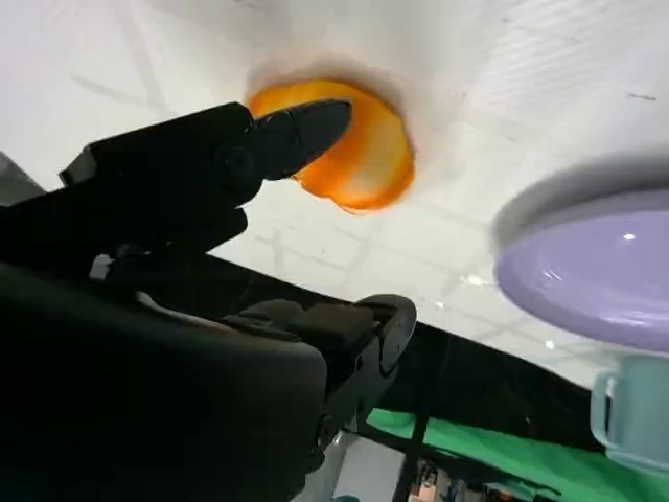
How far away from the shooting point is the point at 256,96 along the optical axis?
22.7 centimetres

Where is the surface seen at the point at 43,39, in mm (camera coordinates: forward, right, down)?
(249, -179, -133)

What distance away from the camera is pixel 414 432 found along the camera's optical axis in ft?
2.931

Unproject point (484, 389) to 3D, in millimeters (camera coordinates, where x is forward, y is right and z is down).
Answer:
(859, 315, 284)

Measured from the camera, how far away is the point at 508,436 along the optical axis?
33.03 inches

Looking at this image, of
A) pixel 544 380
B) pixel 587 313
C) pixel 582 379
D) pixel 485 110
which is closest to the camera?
pixel 485 110

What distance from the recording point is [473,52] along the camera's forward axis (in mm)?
162

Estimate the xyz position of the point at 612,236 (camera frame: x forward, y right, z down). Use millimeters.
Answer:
(234, 160, -10)

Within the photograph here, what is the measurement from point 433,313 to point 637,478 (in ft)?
2.499

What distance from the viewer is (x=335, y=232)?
35.1cm

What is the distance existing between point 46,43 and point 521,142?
0.286 m

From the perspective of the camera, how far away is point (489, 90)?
0.572ft

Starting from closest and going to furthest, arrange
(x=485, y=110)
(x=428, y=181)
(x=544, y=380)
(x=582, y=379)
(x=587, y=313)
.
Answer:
1. (x=485, y=110)
2. (x=428, y=181)
3. (x=587, y=313)
4. (x=582, y=379)
5. (x=544, y=380)

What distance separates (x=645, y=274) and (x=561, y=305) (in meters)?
0.061

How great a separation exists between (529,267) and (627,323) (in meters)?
0.095

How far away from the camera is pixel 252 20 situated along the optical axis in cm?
18.4

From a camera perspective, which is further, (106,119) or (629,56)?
(106,119)

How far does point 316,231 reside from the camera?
36.2 centimetres

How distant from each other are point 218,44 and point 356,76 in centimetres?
7.2

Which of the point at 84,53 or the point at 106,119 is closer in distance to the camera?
the point at 84,53

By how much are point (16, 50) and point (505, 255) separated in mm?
345

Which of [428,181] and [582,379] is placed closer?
[428,181]

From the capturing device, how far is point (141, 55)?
0.759 ft
